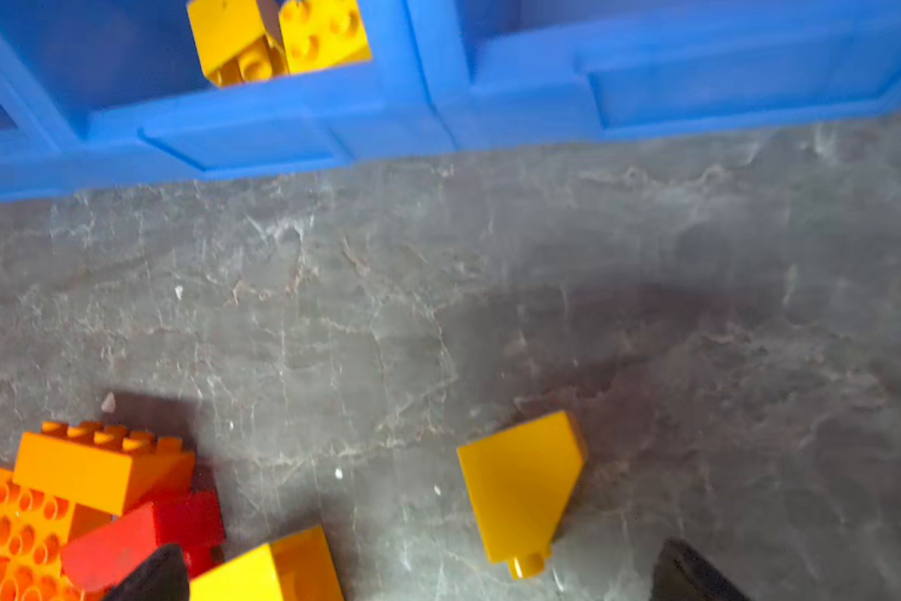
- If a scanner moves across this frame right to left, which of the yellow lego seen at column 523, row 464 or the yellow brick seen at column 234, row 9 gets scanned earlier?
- The yellow lego
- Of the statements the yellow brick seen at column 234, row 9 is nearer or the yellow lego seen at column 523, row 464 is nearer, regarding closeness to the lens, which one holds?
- The yellow lego is nearer
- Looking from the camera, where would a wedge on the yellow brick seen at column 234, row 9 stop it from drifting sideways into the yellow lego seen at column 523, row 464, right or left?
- Right
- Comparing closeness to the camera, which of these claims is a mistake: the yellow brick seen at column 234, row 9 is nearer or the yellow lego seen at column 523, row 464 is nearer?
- The yellow brick is nearer
